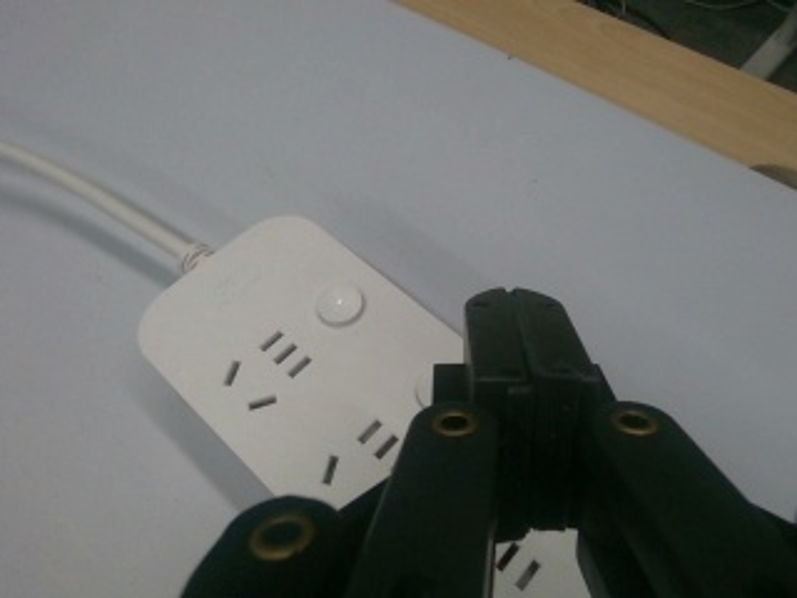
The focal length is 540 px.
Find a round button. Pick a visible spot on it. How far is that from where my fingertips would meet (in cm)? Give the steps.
Where the fingertips would meet: pixel (492, 330), depth ≈ 11.2 cm
Round button: pixel (339, 305), depth ≈ 16.7 cm
Ahead = object depth − fingertip depth = 16.7 − 11.2 = 5.5 cm
Right of the fingertips ≈ -4.3 cm
Down from the fingertips ≈ -0.5 cm
Total distance = √(ahead² + right² + down²) = √(5.5² + (-4.3)² + (-0.5)²) = 7.0 cm
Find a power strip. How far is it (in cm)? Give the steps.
Location: (290, 342)
Edge pixels: (226, 444), (366, 265)
Size in the image = √((366 − 226)² + (444 − 265)²) = 227 px
Real size ≈ 6.7 cm
Depth = focal length × real size ÷ size in the image = 540 × 6.7 ÷ 227 = 15.9 cm
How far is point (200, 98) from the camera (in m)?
0.26
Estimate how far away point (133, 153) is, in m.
0.24
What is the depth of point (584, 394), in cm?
7.4
